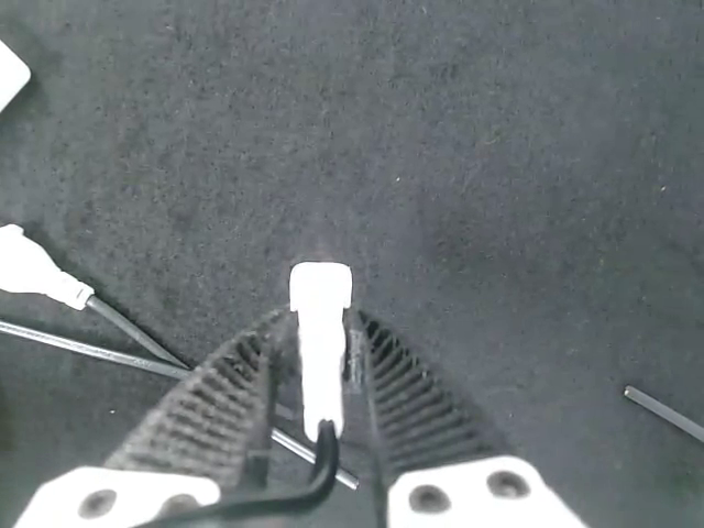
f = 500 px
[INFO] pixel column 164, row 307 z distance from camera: 19.7 centimetres.
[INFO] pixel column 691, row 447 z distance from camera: 21.1 centimetres.
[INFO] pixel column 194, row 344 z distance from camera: 19.9 centimetres.
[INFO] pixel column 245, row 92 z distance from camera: 18.9 centimetres.
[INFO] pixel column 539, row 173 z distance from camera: 19.6 centimetres.
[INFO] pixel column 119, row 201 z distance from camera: 19.2 centimetres.
